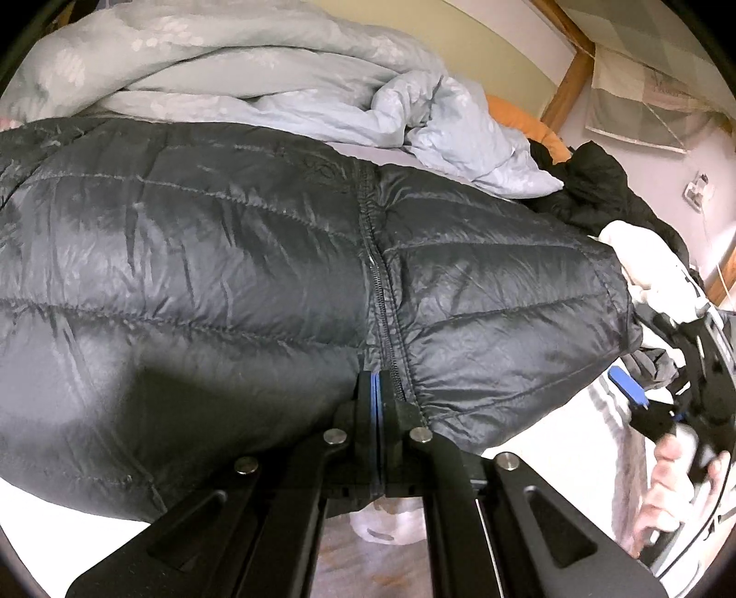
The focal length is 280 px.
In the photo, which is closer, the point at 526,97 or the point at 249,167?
the point at 249,167

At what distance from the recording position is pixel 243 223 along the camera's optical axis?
0.374ft

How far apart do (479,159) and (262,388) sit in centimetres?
62.8

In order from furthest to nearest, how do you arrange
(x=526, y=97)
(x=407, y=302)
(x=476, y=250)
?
(x=526, y=97) > (x=476, y=250) > (x=407, y=302)

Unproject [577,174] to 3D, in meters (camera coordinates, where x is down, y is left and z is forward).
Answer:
(-0.363, -0.579, 0.541)

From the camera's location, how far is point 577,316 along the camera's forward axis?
15.8 centimetres

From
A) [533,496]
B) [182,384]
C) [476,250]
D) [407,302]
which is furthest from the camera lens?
[476,250]

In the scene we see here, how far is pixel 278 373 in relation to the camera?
9.4cm

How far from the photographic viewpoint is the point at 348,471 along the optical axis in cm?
6.8

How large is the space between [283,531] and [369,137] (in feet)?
1.664

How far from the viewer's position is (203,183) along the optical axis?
0.120 metres

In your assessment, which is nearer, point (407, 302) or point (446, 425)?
point (446, 425)

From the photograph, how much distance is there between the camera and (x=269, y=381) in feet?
0.299

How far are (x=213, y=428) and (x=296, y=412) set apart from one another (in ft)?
0.096

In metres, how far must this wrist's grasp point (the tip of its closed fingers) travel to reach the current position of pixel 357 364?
0.020

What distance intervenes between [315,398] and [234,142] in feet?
0.554

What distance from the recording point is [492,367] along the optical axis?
0.120m

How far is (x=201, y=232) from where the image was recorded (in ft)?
0.333

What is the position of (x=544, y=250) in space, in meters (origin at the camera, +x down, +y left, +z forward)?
(-0.043, -0.135, 0.179)

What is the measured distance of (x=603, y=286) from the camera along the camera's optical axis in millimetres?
181

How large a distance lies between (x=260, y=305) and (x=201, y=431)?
0.052 metres

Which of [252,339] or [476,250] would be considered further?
[476,250]

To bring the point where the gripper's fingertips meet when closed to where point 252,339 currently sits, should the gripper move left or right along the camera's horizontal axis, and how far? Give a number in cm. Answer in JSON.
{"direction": "left", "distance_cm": 4.1}

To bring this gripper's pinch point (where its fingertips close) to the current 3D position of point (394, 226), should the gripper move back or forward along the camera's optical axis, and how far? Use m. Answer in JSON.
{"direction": "forward", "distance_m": 0.023}

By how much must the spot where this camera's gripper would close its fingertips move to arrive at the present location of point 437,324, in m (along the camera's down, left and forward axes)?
(-0.027, -0.033, -0.005)

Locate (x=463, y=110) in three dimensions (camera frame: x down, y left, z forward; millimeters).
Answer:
(-425, -213, 474)

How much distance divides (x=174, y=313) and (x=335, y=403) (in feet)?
0.230
